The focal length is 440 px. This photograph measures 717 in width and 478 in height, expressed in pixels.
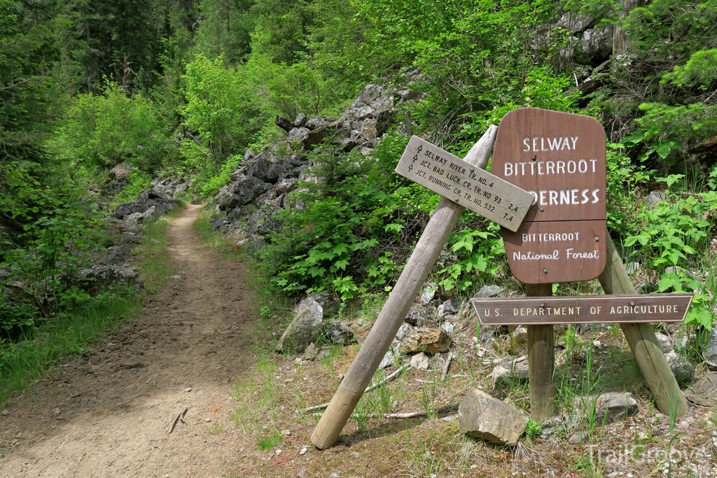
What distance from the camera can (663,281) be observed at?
387 cm

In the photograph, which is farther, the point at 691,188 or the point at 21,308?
the point at 21,308

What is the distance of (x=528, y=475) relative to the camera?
2.76 m

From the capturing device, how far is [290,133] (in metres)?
15.1

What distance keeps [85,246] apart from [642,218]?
7696 millimetres

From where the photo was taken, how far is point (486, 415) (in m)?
3.01

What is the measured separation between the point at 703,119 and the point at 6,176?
930 cm

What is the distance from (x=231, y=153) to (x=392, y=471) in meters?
19.8

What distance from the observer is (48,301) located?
675 cm

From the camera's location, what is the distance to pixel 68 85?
84.0ft

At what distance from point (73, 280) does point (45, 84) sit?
156 inches

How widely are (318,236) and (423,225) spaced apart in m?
1.71

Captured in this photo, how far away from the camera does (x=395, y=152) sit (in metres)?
7.07

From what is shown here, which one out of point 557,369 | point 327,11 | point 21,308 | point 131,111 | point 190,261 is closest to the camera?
point 557,369

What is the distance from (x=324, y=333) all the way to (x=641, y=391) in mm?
3302

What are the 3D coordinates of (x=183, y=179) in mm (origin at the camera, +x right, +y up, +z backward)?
(-9467, 3212, -23812)

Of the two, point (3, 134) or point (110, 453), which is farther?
point (3, 134)

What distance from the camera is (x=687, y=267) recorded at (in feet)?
14.5

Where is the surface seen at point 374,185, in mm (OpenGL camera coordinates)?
(256, 875, -7160)

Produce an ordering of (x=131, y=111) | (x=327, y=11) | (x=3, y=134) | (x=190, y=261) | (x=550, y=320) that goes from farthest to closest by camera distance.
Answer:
(x=131, y=111) > (x=327, y=11) > (x=190, y=261) > (x=3, y=134) > (x=550, y=320)

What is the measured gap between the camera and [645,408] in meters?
3.13

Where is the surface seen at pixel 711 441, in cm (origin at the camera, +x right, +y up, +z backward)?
(220, -127, -276)

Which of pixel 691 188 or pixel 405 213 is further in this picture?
pixel 405 213
